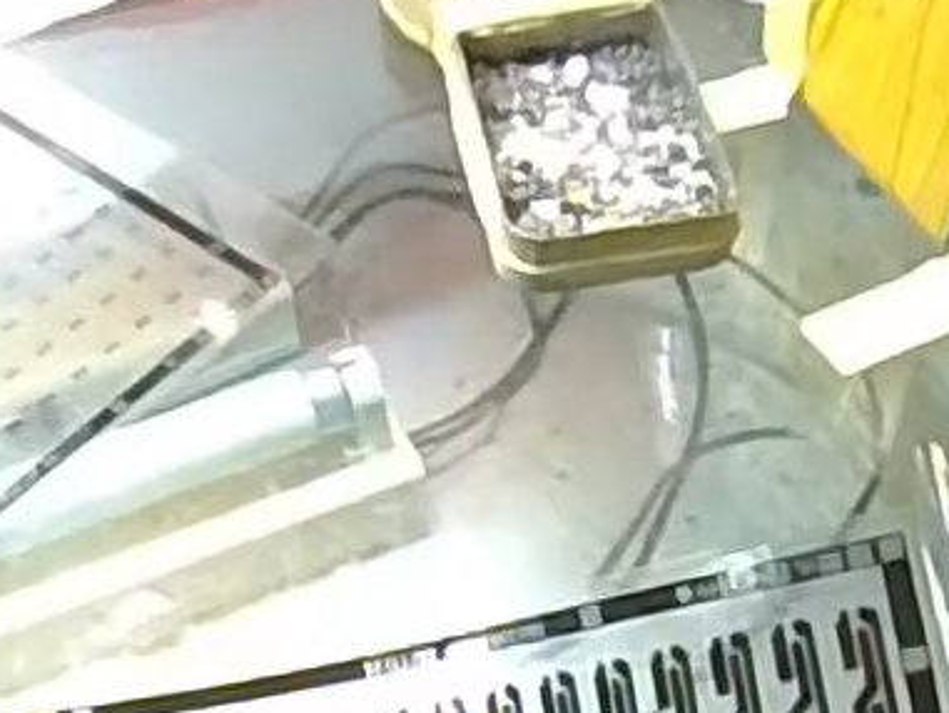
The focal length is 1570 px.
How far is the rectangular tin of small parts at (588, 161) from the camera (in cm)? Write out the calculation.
Edges: (561, 6), (620, 282)
Physical size ~ 7.3 cm
Size in pixels = sqrt((620 - 561)**2 + (282 - 6)**2) = 282 px
Depth = focal length * physical size / size in pixels = 1570 * 7.3 / 282 = 40.6 cm
